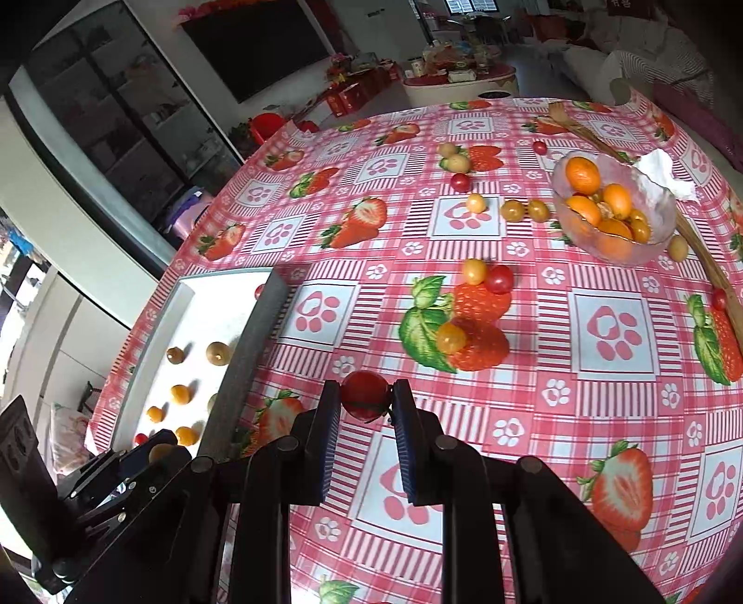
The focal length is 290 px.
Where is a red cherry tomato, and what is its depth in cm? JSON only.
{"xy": [365, 399], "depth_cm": 11.2}
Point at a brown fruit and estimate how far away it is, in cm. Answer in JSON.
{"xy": [218, 351], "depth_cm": 25.6}
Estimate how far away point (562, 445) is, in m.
0.13
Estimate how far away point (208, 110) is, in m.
1.53
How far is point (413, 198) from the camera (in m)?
0.30
